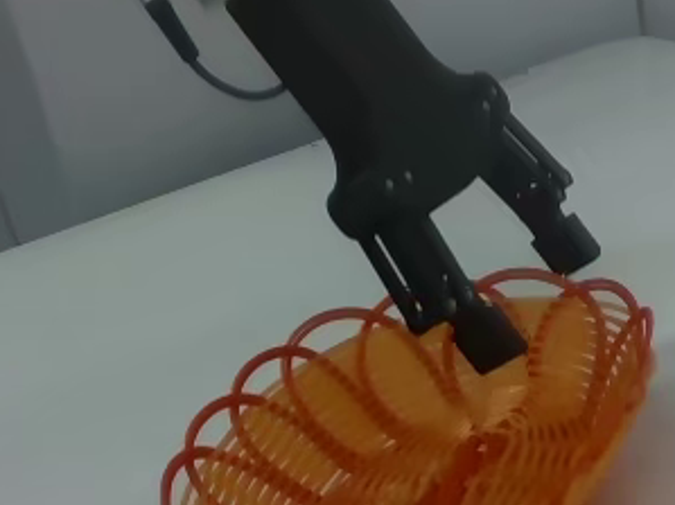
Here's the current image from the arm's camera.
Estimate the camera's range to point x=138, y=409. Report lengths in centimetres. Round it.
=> Looks like 56 centimetres.
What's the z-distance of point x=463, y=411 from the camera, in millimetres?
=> Somewhere near 456 millimetres.
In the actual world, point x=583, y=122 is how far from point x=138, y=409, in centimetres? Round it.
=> Estimated: 33 centimetres.
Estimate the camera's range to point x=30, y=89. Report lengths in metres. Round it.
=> Roughly 0.82 metres from the viewpoint.
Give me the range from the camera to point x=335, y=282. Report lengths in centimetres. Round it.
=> Maybe 64 centimetres.
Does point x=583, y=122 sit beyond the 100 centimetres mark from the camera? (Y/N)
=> N.
